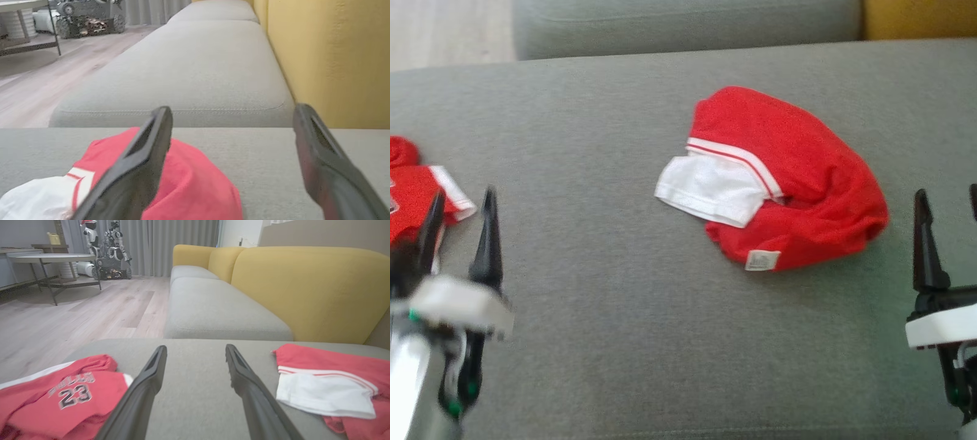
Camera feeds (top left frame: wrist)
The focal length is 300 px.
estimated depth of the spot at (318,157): 8.1 centimetres.
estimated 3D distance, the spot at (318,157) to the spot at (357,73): 49.3 centimetres.
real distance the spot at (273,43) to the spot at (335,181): 118.2 centimetres.
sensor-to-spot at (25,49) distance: 241.0 centimetres.
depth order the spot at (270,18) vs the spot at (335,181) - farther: The spot at (270,18).
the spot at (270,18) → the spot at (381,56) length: 89.2 centimetres.
